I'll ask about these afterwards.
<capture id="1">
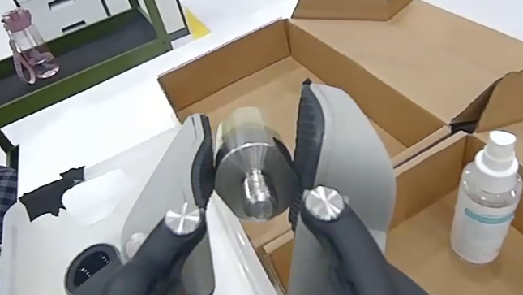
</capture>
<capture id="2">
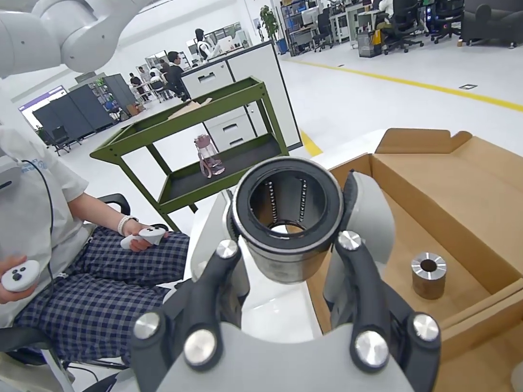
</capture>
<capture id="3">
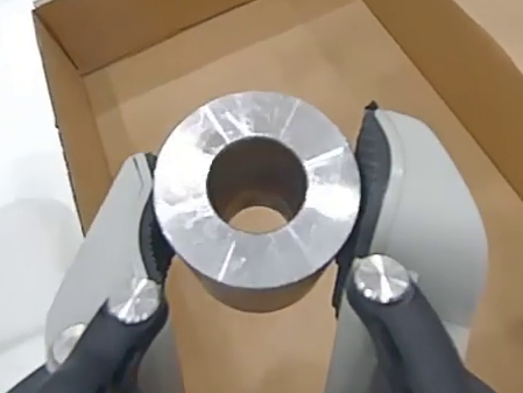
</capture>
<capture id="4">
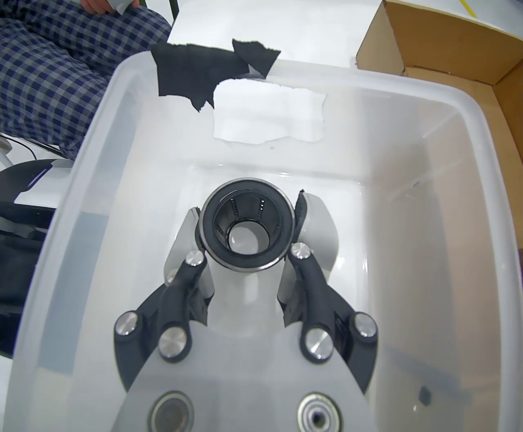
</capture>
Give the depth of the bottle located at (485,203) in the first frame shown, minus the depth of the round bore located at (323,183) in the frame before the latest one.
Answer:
15.4cm
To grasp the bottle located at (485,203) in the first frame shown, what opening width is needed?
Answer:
roughly 4.0cm
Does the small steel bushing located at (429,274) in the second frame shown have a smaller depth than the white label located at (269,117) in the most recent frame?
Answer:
no
